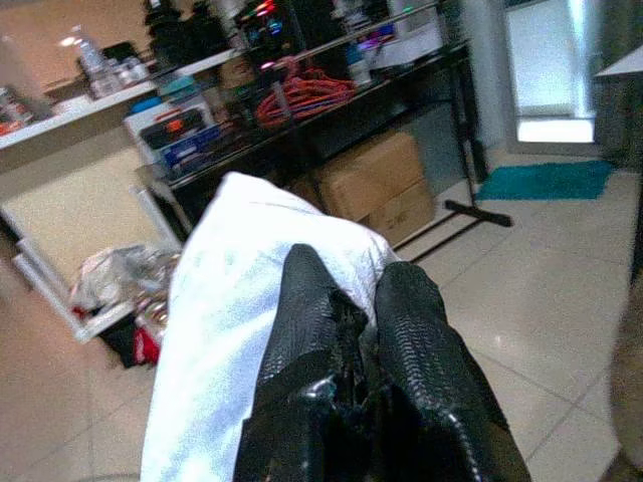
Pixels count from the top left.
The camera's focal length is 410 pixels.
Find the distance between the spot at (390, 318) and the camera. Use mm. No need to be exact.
72
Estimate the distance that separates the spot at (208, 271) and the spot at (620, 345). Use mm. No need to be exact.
499
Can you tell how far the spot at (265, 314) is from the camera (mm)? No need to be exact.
96
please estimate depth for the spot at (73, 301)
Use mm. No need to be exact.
1532
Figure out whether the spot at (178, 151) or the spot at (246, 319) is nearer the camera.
spot at (246, 319)
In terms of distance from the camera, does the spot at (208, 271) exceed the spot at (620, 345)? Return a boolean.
false
